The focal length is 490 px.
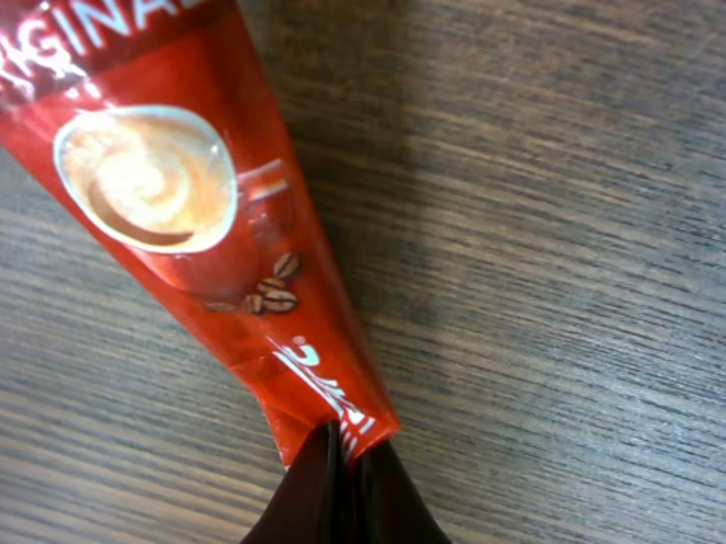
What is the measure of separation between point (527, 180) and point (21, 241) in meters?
0.088

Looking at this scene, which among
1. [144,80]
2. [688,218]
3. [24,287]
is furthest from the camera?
[24,287]

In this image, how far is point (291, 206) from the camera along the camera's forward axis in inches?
2.40

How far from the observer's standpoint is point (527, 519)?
10.1 centimetres

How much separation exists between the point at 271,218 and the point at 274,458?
0.210 feet

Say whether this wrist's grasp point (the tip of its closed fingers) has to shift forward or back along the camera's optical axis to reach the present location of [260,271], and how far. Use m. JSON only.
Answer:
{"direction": "back", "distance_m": 0.031}

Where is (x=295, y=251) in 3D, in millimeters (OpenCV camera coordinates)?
(-9, -3, 64)

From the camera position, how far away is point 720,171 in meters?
0.065

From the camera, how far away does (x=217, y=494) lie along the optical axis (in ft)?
0.369

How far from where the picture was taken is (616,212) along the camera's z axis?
70 millimetres

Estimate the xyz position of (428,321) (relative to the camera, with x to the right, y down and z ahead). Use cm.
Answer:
(1.1, 0.8, 8.2)

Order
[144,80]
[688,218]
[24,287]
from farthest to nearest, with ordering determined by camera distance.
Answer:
[24,287] > [688,218] > [144,80]

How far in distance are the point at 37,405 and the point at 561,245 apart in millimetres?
114

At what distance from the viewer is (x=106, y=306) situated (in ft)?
0.300

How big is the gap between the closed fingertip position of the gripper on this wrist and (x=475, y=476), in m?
0.026

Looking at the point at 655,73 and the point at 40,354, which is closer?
the point at 655,73

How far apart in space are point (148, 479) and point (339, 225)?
0.270 feet

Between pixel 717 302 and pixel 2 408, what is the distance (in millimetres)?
144

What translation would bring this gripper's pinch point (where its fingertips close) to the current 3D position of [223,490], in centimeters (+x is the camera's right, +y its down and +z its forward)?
(-2.9, 1.6, 1.7)

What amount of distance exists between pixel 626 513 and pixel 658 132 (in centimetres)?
7.3

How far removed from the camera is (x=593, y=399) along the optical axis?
8.5cm

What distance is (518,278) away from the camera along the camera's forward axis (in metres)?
0.077

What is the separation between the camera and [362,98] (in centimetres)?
6.7

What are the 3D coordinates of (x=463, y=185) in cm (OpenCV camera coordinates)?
(1.4, -1.3, 7.1)

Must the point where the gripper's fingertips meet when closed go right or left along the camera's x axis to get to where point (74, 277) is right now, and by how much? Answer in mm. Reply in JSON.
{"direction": "left", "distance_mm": 50}

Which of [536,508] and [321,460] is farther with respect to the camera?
[536,508]

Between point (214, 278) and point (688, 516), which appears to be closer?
point (214, 278)
